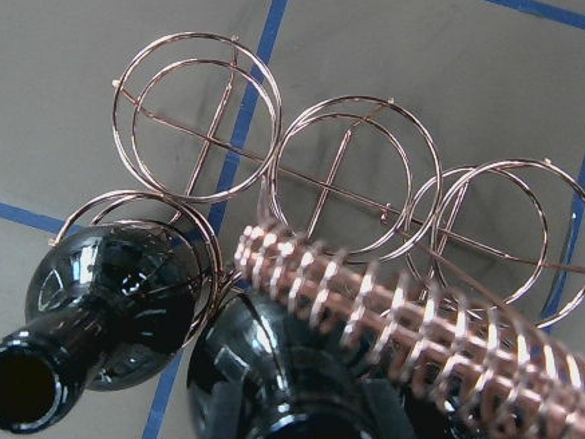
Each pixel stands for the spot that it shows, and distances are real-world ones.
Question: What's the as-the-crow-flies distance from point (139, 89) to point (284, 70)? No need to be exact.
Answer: 10 cm

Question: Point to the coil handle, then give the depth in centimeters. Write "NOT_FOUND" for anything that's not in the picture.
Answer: (427, 327), 12 cm

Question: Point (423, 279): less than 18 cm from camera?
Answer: No

